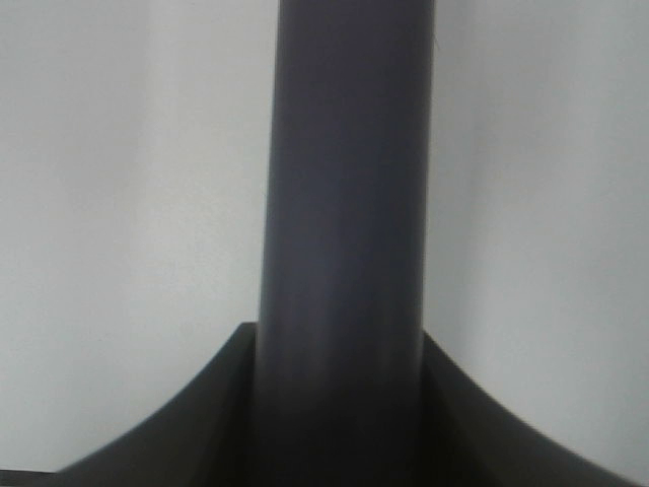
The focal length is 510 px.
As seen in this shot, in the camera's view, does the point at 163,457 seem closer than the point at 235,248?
Yes

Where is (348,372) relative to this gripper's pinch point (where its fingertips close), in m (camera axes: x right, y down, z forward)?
(0.003, -0.009, -0.044)

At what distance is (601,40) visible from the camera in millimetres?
277

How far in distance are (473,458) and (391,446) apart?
1.5 centimetres

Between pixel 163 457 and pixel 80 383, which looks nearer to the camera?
pixel 163 457

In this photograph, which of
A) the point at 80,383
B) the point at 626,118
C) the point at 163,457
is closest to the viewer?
the point at 163,457

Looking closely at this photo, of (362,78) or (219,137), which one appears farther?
(219,137)

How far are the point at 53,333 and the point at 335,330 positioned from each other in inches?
11.26

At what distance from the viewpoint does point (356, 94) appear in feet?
0.266

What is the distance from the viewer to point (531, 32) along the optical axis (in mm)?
278

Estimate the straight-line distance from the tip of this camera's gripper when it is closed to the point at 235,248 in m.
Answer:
0.184

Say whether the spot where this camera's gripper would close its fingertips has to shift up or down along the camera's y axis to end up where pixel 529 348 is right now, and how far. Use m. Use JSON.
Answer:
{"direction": "down", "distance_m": 0.040}

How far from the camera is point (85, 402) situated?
0.311 meters

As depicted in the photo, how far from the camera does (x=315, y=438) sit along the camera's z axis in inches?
2.96

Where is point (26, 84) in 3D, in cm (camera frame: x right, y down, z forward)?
(-16.8, -7.9, 28.9)

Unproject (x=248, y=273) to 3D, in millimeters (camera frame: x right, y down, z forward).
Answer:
(-44, 28, 298)

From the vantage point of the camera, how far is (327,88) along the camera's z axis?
8.1 cm

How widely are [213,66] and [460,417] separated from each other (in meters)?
0.253

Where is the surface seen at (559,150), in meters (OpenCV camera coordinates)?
(0.131, -0.042, 0.285)

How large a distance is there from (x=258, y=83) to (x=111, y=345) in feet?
0.582

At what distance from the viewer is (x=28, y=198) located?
29.6cm

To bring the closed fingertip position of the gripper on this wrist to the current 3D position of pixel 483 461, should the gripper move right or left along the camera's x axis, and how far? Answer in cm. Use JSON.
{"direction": "right", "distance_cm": 2.0}

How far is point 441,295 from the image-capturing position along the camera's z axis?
296 millimetres

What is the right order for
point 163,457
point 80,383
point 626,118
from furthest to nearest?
point 80,383, point 626,118, point 163,457

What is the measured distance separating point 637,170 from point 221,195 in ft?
0.766

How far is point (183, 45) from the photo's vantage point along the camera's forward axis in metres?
0.284

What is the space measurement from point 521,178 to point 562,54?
6.9cm
